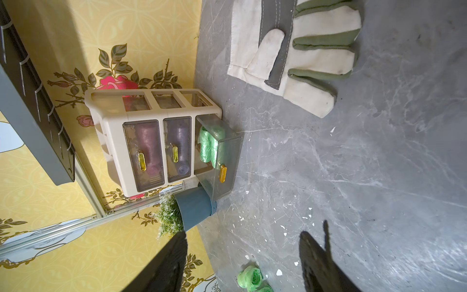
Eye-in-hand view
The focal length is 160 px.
> Do you agree or disagree: the gripper isn't to the left of the gold handle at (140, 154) in the wrist camera image.
agree
> Dragging a cursor across the photo from the right edge to the left edge, which would it pass first, the gold handle or the green roll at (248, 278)?
the green roll
